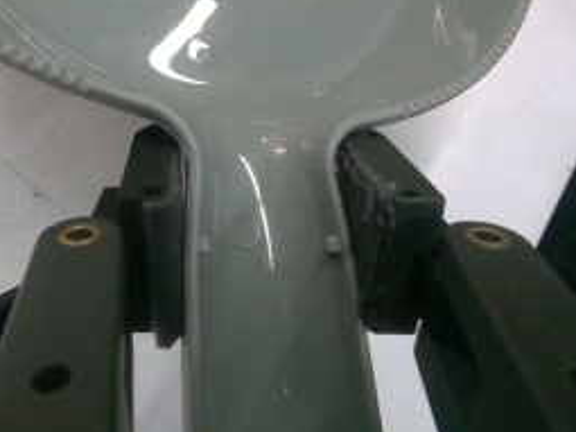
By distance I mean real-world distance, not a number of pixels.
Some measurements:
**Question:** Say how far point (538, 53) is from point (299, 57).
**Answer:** about 16.4 cm

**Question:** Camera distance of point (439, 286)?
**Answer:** about 8.1 cm

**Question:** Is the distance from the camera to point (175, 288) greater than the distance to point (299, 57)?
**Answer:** nope

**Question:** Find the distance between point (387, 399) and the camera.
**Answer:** about 17.0 cm

